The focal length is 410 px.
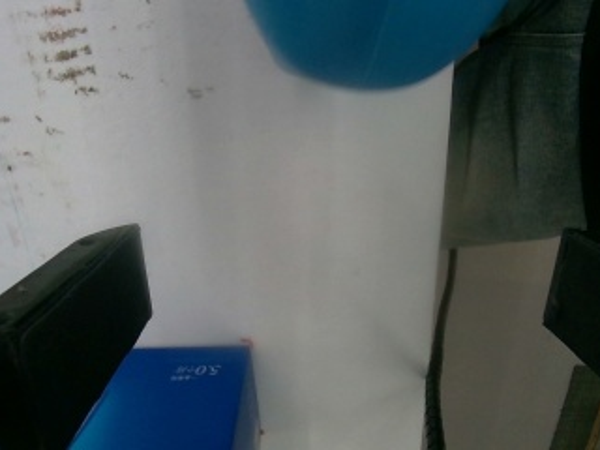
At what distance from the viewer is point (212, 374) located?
11.43 inches

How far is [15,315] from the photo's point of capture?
58 mm

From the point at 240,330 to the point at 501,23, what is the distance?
0.368 metres

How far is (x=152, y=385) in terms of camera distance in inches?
11.14

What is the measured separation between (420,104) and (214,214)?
0.155 metres

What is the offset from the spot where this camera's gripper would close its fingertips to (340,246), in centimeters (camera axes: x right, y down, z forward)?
(1.8, 0.8, 17.8)

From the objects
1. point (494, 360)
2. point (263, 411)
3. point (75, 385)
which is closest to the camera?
point (75, 385)

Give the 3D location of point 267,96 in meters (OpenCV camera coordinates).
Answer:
(-0.021, -0.081, 0.257)

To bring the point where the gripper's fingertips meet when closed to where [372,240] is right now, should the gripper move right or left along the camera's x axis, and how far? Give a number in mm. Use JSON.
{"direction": "right", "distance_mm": 40}

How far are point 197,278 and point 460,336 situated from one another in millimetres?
939

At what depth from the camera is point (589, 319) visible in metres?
0.080

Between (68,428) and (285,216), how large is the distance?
0.732ft

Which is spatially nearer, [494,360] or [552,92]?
[552,92]

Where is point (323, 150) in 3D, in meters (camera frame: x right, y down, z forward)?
(0.015, -0.049, 0.268)

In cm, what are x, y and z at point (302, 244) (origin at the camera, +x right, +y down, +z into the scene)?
(0.2, 1.4, 29.1)

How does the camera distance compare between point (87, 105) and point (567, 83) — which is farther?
point (567, 83)

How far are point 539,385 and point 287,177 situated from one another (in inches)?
46.83

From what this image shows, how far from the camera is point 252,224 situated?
0.940ft

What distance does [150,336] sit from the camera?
31.9cm

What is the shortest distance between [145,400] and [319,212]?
0.171 metres

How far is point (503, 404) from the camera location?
3.765ft

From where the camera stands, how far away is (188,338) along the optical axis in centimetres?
32.0

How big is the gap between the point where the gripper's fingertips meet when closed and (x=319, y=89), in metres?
0.170

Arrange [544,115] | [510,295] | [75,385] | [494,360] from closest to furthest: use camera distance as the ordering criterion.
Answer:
[75,385] → [544,115] → [510,295] → [494,360]

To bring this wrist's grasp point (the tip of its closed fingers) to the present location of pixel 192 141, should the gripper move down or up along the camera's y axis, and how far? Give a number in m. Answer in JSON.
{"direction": "up", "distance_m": 0.062}

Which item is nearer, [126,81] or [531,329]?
[126,81]

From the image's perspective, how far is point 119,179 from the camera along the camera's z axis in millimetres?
275
